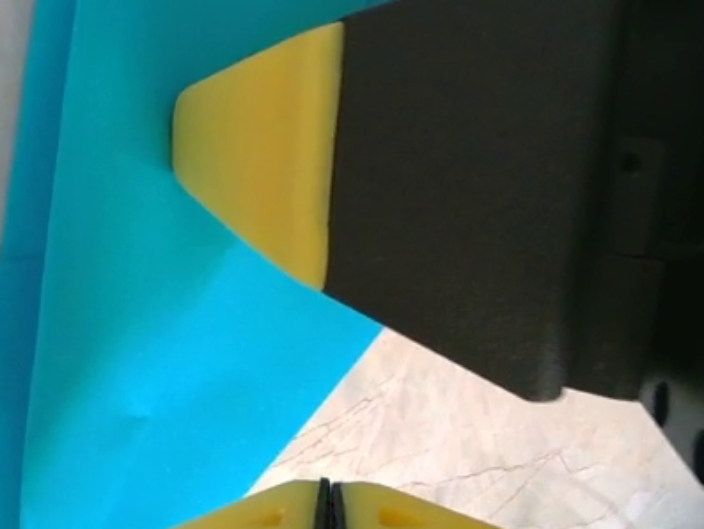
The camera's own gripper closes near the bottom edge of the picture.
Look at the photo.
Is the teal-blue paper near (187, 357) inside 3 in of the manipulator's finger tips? Yes.
